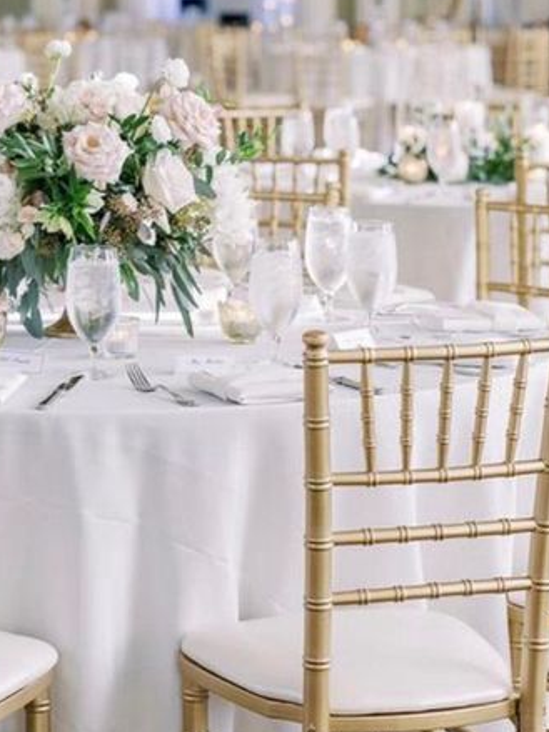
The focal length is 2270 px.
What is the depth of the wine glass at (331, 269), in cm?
395.9
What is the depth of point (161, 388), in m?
3.658
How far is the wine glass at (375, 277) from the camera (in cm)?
394.9
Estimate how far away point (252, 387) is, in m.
3.605
